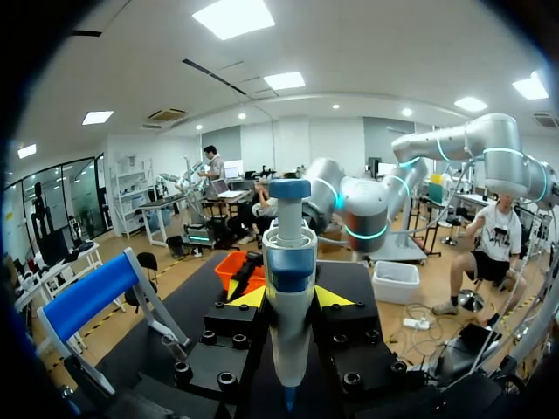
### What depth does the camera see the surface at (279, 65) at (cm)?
Depth: 195.7 cm.

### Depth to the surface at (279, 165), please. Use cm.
Looks like 526.7 cm.

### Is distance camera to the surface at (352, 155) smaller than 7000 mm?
yep

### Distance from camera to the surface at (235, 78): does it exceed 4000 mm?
nope

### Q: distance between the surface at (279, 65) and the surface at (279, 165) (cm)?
Roughly 337.2 cm in a straight line.

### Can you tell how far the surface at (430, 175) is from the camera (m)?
Its depth is about 4.297 m.

